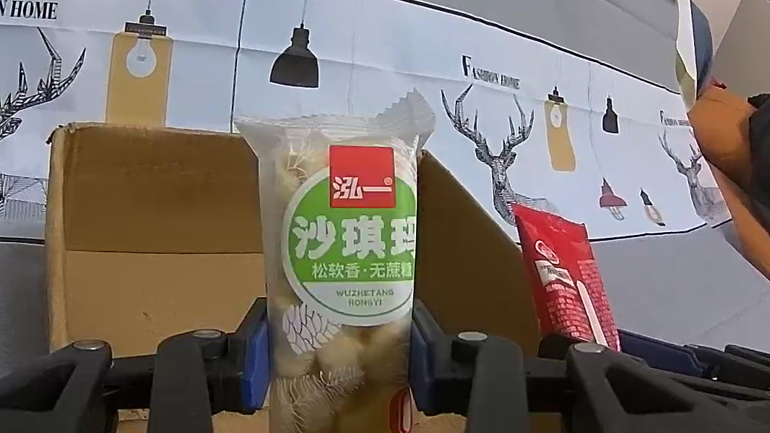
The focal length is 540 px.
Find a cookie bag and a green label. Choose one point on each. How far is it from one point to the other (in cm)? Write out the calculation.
Cookie bag: at (339, 180), depth ≈ 13.3 cm
Green label: at (347, 259), depth ≈ 13.0 cm
Gap in the image plane ≈ 1.9 cm
Depth gap = 13.3 − 13.0 = 0.3 cm
Distance = √(gap in the image plane² + depth gap²) = √(1.9² + 0.3²) = 1.9 cm
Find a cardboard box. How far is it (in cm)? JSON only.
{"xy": [154, 216], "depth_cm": 34.7}
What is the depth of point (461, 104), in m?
0.686
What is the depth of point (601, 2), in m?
0.853
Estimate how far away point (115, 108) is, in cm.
47.7
